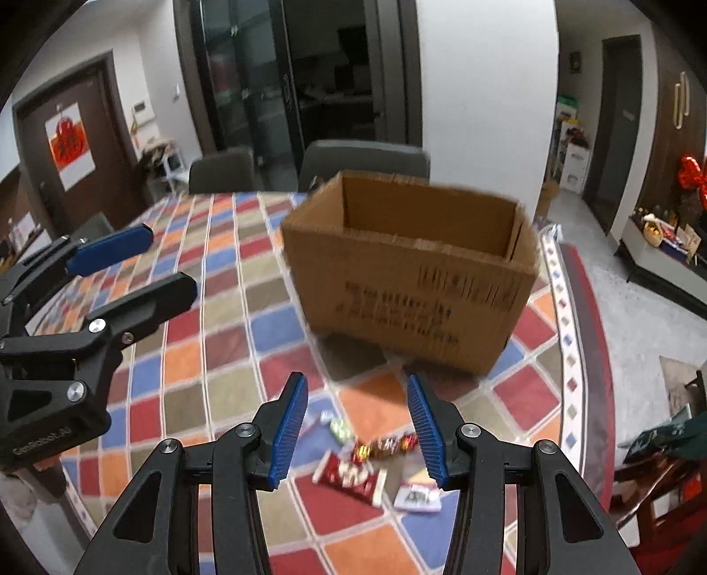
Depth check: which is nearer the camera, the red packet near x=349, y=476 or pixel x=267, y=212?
the red packet near x=349, y=476
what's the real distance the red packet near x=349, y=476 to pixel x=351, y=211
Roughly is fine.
13 in
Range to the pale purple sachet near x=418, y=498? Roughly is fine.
8 in
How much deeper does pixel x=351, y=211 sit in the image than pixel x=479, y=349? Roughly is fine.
5 in
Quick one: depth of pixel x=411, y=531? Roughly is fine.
7 in
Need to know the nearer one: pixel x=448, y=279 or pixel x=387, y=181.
pixel x=448, y=279
